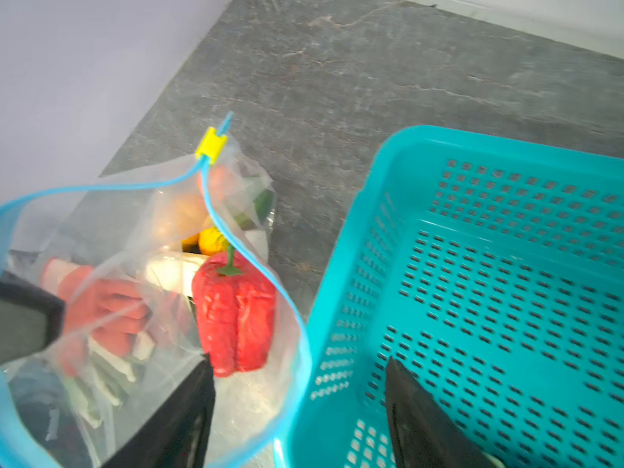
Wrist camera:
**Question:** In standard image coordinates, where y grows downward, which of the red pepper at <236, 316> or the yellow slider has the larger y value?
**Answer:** The red pepper.

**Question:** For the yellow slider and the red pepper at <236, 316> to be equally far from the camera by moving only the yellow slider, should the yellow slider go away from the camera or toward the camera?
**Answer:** Away from the camera.

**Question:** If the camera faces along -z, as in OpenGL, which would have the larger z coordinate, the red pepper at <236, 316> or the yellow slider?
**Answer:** The yellow slider.

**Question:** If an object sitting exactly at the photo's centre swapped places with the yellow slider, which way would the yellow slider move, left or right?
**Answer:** Right.

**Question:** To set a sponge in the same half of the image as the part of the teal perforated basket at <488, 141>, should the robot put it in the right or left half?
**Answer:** Right.

